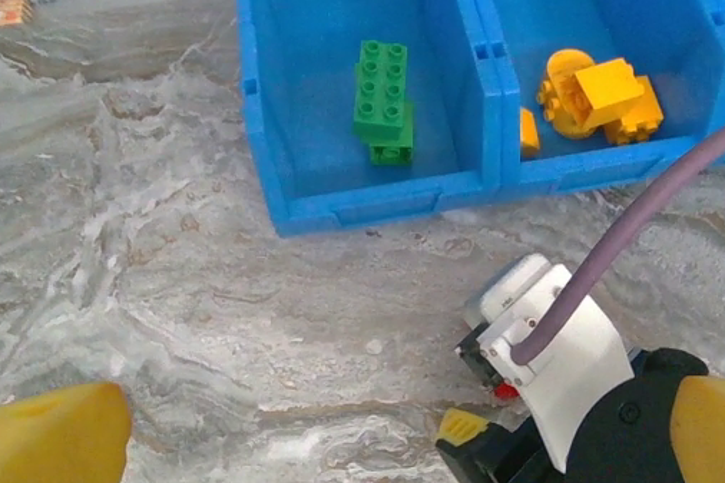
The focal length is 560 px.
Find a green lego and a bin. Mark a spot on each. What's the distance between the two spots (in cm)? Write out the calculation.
Green lego: at (383, 101), depth ≈ 36.4 cm
Bin: at (354, 201), depth ≈ 36.8 cm
Gap across the image ≈ 6.8 cm
Depth gap = 36.8 − 36.4 = 0.4 cm
Distance = √(gap across the image² + depth gap²) = √(6.8² + 0.4²) = 6.8 cm
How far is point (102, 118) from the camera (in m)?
0.461
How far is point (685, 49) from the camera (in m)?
0.381
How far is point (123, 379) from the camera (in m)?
0.380
